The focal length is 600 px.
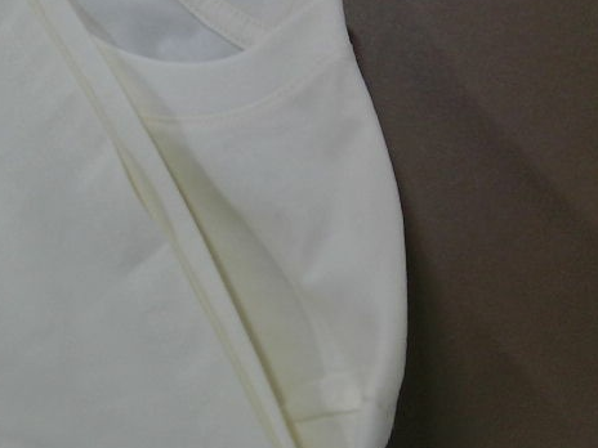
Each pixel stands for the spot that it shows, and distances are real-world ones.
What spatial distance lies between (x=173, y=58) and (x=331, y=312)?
0.360 feet

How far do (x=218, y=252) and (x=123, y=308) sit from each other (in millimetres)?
43

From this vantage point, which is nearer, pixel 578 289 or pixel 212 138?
pixel 578 289

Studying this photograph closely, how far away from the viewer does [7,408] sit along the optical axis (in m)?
0.229

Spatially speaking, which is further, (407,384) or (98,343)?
(98,343)

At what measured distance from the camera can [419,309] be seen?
0.659ft

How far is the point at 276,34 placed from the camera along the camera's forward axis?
212 millimetres

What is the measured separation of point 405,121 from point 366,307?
0.214ft

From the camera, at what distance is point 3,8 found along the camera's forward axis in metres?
0.239

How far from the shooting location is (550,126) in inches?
7.76

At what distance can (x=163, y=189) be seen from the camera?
219 millimetres

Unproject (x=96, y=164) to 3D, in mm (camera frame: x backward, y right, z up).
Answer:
(-226, -77, 23)

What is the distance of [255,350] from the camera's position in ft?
0.685

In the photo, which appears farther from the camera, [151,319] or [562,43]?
[151,319]

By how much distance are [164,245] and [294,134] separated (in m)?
0.063

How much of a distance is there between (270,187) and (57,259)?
89 millimetres

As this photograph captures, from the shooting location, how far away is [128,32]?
227mm

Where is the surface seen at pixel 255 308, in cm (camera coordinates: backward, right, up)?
(-21.1, -1.5, -3.0)

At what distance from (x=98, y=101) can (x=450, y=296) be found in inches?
5.83

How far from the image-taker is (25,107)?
23.4 cm

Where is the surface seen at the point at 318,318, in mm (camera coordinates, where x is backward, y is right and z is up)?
(-203, 7, -32)
